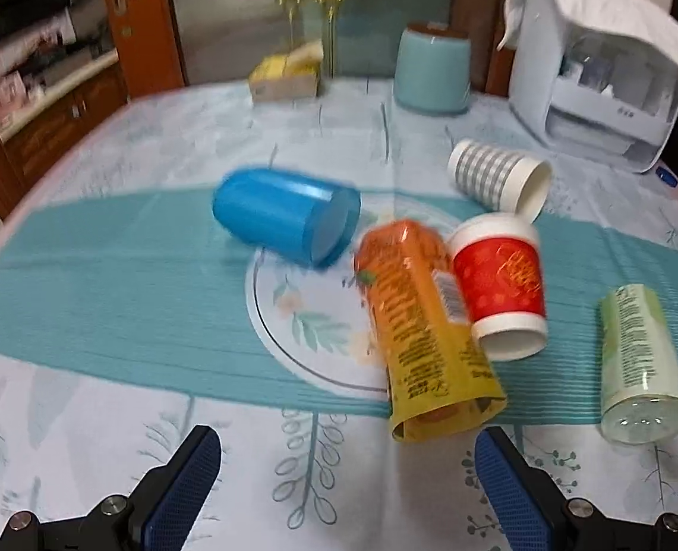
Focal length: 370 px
depth of the blue cup @ (286, 220) 24.7 cm.
What is the depth value of the white cloth-covered rack @ (601, 80)? 36.0 cm.
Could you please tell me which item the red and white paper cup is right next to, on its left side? The red and white paper cup is right next to the orange and yellow package.
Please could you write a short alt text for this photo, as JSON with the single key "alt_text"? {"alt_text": "A robot gripper facing a table with a patterned cloth, on which cups and other containers are scattered."}
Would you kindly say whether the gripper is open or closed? The gripper is open, with its two fingers spread apart.
camera to the orange-yellow cup @ (426, 333) distance pls 17.5 cm.
